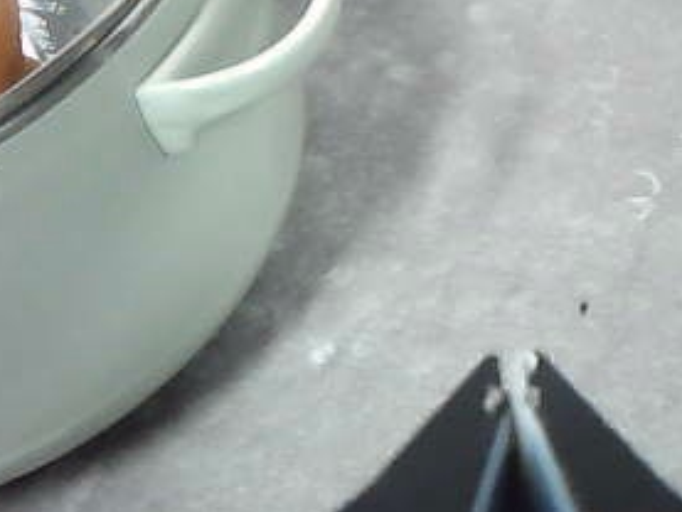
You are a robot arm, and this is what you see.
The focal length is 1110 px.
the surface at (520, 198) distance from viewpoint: 38.9 centimetres
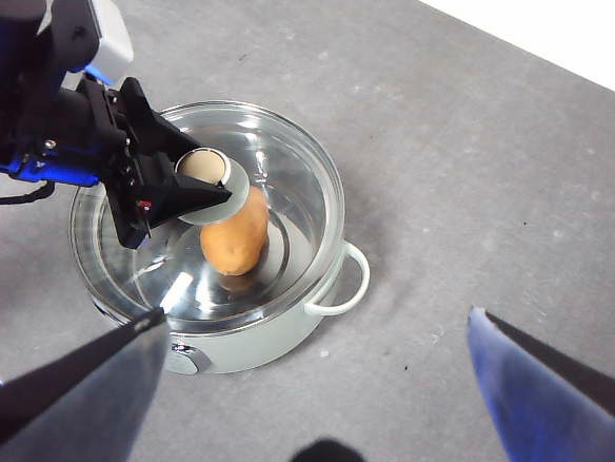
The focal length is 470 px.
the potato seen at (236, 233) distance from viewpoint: 45.2 centimetres
